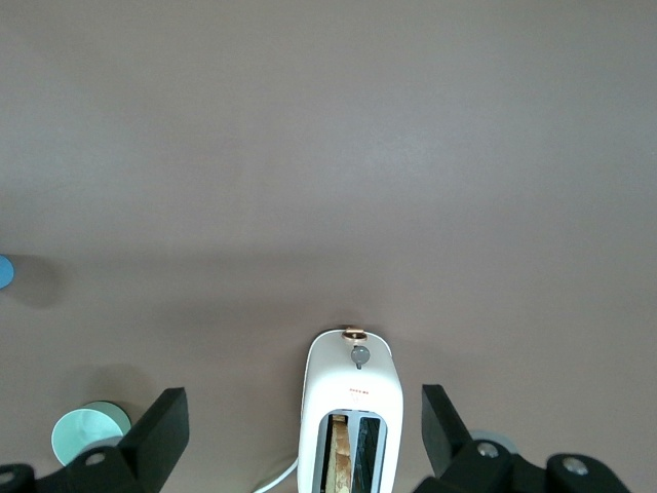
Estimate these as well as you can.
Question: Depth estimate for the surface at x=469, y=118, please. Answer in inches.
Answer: 24 in

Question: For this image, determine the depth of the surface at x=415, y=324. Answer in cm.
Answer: 66 cm

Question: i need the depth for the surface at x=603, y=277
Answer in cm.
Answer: 64 cm

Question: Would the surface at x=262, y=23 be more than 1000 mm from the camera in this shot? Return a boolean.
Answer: false

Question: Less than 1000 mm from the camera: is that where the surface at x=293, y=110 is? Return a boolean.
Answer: true

